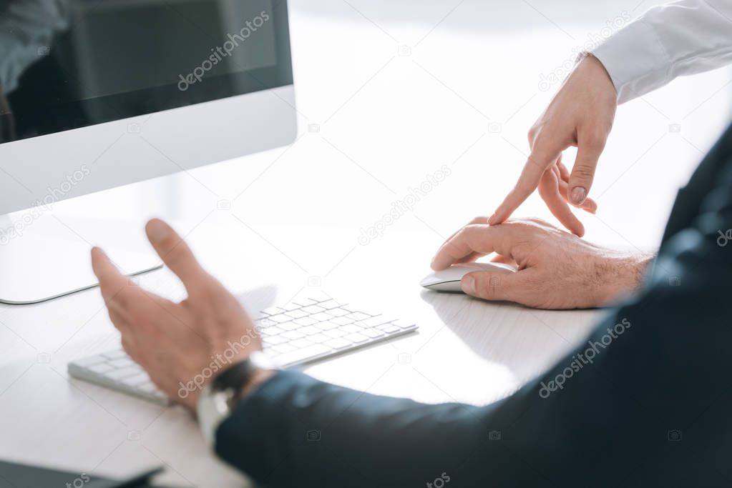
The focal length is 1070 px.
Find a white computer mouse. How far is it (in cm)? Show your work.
Pixel: (457, 274)
Endpoints: (420, 284), (514, 266)
Size in the image = sqrt((514 - 420)**2 + (284 - 266)**2) = 96 px
Actual size ~ 8.1 cm
Distance from the camera = focal length * actual size / size in the image = 1070 * 8.1 / 96 = 90.3 cm
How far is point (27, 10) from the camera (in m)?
0.824
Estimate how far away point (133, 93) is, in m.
0.901
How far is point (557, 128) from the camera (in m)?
0.901
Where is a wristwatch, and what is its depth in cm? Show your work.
Pixel: (227, 392)
Endpoints: (200, 430), (260, 352)
Size in the image = sqrt((260 - 200)**2 + (430 - 352)**2) = 98 px
Actual size ~ 6.2 cm
Distance from the camera = focal length * actual size / size in the image = 1070 * 6.2 / 98 = 67.7 cm
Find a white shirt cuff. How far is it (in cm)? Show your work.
Pixel: (634, 60)
Endpoints: (627, 25), (640, 95)
Size in the image = sqrt((640 - 627)**2 + (95 - 25)**2) = 71 px
Actual size ~ 6.5 cm
Distance from the camera = focal length * actual size / size in the image = 1070 * 6.5 / 71 = 98.0 cm
